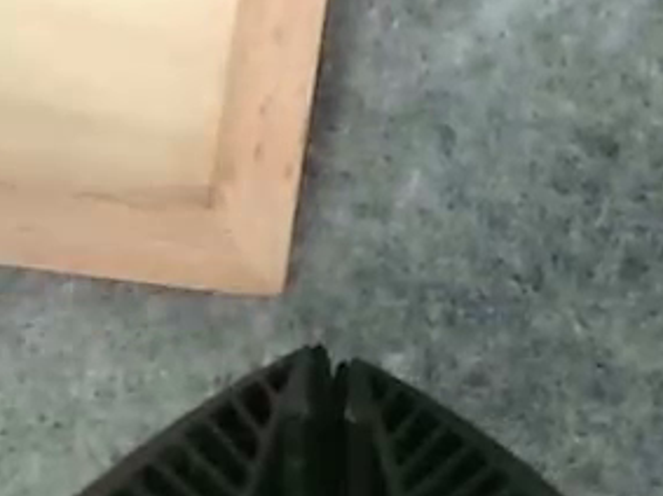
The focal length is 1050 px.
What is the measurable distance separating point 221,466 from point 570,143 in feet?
0.213

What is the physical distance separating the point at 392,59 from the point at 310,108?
1.4 cm

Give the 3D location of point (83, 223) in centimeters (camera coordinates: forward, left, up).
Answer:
(13.0, 3.0, 0.3)

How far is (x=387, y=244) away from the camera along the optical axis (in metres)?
0.140

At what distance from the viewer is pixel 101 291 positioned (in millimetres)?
136

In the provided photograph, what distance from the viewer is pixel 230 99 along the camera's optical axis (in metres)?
0.135

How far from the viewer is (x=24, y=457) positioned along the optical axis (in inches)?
5.37

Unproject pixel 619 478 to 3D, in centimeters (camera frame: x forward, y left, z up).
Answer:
(14.6, -4.0, -3.2)

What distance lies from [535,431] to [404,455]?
0.037 m

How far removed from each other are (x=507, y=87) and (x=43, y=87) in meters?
0.059

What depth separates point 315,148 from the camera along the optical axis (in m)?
0.138

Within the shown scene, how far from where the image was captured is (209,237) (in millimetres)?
132

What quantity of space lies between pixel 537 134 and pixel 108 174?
5.6 cm

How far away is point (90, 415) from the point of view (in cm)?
13.7

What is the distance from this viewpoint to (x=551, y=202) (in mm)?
142

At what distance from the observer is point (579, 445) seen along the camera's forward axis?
0.145 meters

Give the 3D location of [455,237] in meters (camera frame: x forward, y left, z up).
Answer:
(0.141, -0.017, 0.001)

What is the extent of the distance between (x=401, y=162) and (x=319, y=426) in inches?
1.51
